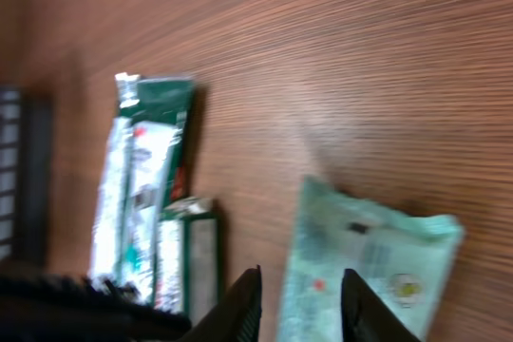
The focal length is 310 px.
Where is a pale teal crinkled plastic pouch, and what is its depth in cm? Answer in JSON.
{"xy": [353, 234], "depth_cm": 13.3}
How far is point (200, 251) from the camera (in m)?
0.214
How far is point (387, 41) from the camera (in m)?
0.158
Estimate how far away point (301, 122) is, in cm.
18.8
